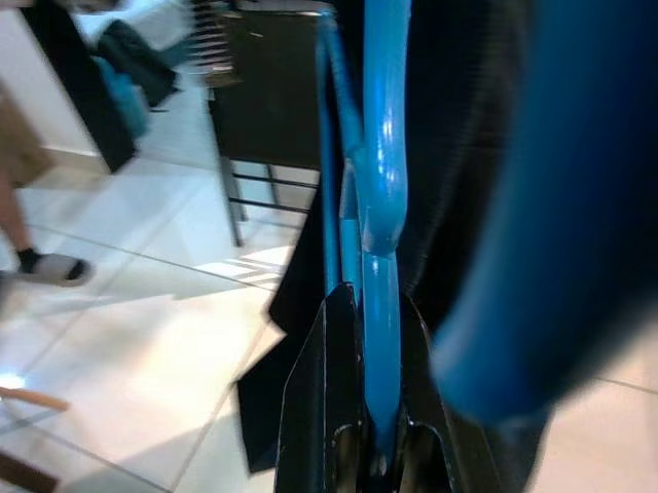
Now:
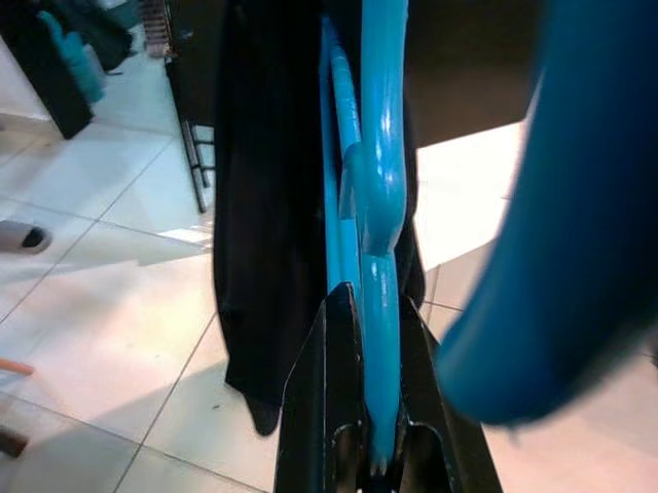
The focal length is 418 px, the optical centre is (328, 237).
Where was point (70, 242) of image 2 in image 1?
[111, 275]
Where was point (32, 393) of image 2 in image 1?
[66, 431]
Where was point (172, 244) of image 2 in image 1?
[208, 278]
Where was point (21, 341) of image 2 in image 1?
[59, 375]
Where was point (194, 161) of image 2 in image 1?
[233, 195]
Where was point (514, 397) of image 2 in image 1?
on the gripper
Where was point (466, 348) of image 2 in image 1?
on the gripper
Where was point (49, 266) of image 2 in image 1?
[91, 299]
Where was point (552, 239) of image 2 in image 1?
on the gripper
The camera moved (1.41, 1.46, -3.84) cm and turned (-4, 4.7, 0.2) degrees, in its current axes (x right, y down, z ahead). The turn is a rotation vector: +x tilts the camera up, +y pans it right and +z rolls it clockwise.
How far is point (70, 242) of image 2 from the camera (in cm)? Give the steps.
Match in image 1: (111, 275)
Lens distortion: small
Corrected for the turn = (111, 275) rotated by (4, -4.7, -0.2) degrees = (67, 248)
Shift in y = 248 - 242 = 6 px, too small to triangulate
Depth by eye: about 121.3 cm
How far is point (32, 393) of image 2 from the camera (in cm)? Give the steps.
Match in image 1: (66, 431)
Lens distortion: small
Corrected for the turn = (66, 431) rotated by (4, -4.7, -0.2) degrees = (25, 407)
Shift in y = 407 - 393 = 14 px
Pixels from centre = 407 - 237 = 170 px
Depth = (focal length * move down - pixels from centre * move ahead) / shift = (418 * 1.46 - 170 * (-3.84)) / 14 = (610.28 - (-652.8)) / 14 = 1263.08 / 14 = 90.2 cm
